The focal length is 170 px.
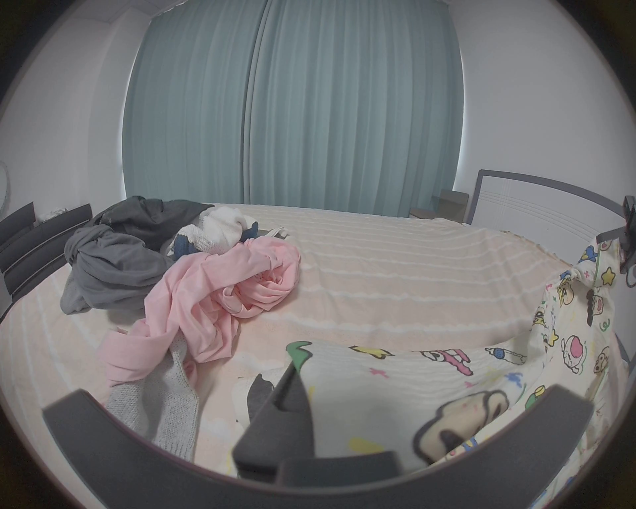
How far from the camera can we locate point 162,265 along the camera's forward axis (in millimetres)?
183

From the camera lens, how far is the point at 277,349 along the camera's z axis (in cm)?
18.5

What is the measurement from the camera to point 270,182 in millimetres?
1220

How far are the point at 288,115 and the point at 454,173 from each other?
143.0 cm

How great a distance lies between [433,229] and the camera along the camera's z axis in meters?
0.76

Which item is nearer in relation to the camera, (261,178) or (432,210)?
(261,178)

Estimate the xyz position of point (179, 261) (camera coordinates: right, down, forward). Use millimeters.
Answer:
(-177, 9, 183)

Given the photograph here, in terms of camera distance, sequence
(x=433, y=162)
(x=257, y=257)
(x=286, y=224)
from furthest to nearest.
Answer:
1. (x=433, y=162)
2. (x=286, y=224)
3. (x=257, y=257)

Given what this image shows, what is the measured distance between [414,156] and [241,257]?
149.7 cm

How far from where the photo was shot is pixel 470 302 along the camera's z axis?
0.27m

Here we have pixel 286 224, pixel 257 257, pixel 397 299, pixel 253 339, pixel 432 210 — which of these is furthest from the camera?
pixel 432 210

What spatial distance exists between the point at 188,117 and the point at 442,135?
211.1 cm

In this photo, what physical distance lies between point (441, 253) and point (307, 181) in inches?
40.07

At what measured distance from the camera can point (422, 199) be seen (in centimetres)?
133.2

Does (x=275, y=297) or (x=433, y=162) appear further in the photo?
(x=433, y=162)

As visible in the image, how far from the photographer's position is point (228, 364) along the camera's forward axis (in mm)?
157

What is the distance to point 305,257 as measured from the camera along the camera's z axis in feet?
1.35

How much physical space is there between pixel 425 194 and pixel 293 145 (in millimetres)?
1174

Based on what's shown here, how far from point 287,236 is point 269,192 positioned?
0.88 metres

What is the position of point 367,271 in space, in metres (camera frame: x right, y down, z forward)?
(0.112, 0.038, 0.375)

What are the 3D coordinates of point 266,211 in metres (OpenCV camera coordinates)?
(-0.267, -0.225, 0.865)

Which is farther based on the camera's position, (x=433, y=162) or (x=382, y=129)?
(x=433, y=162)

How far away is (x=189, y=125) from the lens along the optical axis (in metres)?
1.00
